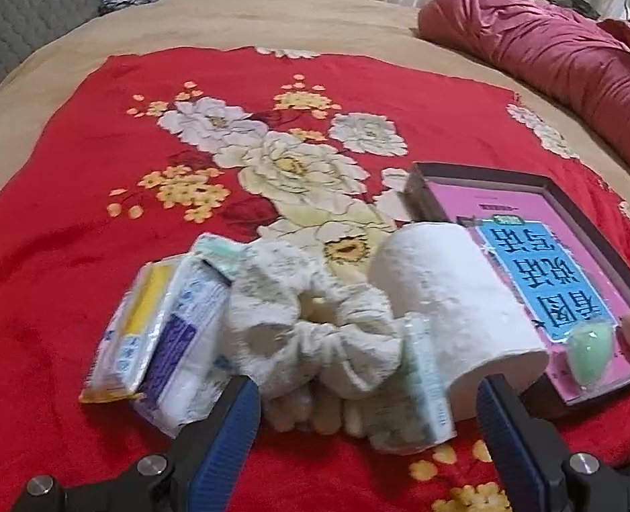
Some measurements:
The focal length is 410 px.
Query: How far is the surface at (253, 51) from where the picture was taken?
A: 45 cm
B: 70 cm
Result: B
Query: Any idea how far the surface at (264, 55) is from the surface at (205, 402)?
A: 176 cm
B: 108 cm
C: 66 cm
Result: C
Query: Where along the depth axis is the surface at (142, 97), counting from the camera?
A: 104 cm
B: 27 cm
C: 54 cm
Result: C
Query: How far off is the surface at (253, 51) from the surface at (142, 97)?
A: 26 cm
B: 7 cm
C: 4 cm
D: 14 cm
Result: A
Query: Tell me the distance from the viewpoint to the surface at (268, 95).
A: 37 cm
B: 59 cm
Result: B
Query: Which is further into the scene, the surface at (602, 382) or the surface at (282, 439)?
A: the surface at (602, 382)
B: the surface at (282, 439)
Result: A
Query: How much more distant than the surface at (205, 402) is the surface at (264, 55)?
A: 22 cm
B: 48 cm
C: 33 cm
D: 15 cm
Result: B
